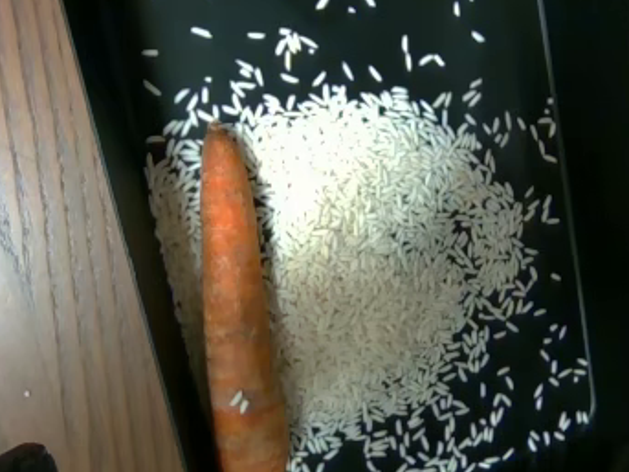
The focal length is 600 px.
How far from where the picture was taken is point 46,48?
8.10 inches

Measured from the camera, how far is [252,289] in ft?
0.68

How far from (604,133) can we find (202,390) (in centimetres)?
18.4

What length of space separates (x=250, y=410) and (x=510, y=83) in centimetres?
16.4

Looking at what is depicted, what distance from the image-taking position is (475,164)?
0.795 feet

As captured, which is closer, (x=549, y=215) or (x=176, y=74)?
(x=176, y=74)

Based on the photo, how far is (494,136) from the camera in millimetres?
244

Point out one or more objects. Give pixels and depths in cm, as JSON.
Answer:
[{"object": "shallow black rectangular tray", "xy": [595, 263], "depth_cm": 24.9}, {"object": "thin orange carrot-like stick", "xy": [239, 320], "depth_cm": 20.3}]

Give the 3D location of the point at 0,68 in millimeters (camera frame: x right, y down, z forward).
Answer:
(-105, -56, 203)

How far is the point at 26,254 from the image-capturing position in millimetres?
210

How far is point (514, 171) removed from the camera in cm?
24.7

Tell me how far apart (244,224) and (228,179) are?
0.02 metres

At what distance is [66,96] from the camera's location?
209mm

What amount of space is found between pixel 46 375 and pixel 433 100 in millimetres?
178

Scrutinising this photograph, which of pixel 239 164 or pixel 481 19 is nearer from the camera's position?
pixel 239 164

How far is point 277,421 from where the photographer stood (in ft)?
0.68

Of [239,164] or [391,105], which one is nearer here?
[239,164]

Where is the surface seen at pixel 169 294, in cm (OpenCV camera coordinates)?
(-5.2, 2.1, 21.6)
